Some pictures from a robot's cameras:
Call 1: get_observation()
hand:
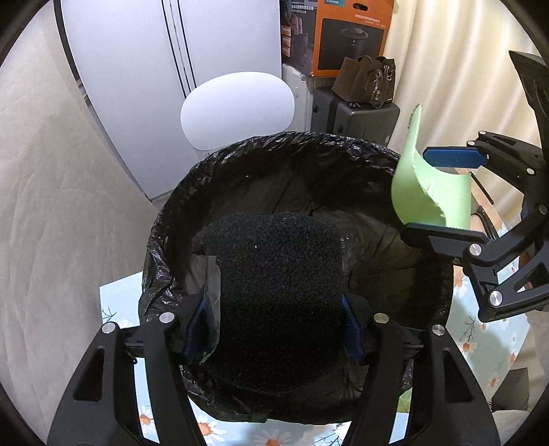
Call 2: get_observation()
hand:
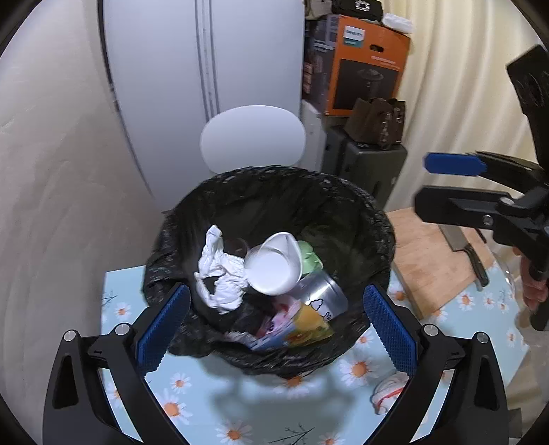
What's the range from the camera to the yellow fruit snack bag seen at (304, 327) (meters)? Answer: 0.196 meters
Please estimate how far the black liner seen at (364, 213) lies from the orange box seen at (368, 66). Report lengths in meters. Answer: 0.931 meters
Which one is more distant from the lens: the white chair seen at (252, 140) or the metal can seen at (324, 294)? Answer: the white chair
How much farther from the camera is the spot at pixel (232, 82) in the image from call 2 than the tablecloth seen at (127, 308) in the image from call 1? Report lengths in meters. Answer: 0.635 meters
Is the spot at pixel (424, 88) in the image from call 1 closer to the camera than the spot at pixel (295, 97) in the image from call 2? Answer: yes
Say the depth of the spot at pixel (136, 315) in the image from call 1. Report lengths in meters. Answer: 0.271 meters
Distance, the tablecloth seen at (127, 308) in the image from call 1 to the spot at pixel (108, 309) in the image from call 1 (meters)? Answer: 0.049 meters
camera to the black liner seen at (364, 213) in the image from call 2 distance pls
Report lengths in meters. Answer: 0.237 meters
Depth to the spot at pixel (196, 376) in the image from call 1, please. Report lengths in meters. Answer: 0.087 meters
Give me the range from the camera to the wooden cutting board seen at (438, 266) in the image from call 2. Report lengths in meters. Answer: 0.359 meters
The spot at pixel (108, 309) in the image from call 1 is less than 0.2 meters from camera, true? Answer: no
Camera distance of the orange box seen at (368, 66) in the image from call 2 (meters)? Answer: 0.737 meters
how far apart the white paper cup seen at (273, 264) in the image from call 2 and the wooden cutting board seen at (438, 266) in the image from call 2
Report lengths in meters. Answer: 0.374 meters
